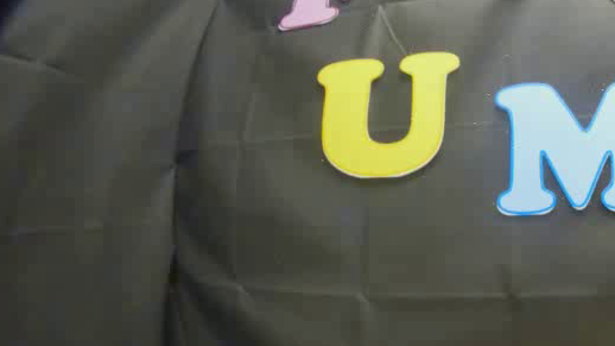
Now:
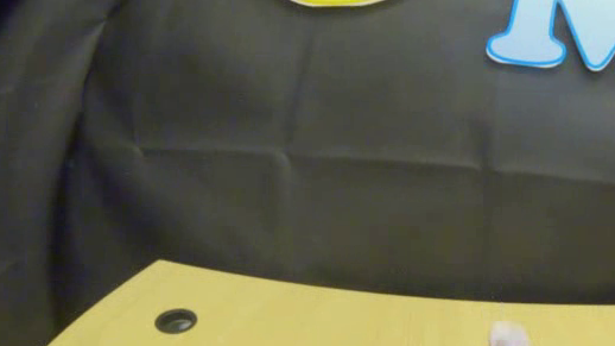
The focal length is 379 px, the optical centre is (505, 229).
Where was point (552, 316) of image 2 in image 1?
out of view
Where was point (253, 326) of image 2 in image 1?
out of view
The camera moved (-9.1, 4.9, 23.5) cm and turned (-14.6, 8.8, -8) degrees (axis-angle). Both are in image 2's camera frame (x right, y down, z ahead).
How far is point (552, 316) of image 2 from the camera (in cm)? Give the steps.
In image 1: out of view, so can't triangulate
Depth by eye ≈ 51.0 cm
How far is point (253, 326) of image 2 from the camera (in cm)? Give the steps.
In image 1: out of view, so can't triangulate
Depth by eye ≈ 36.3 cm
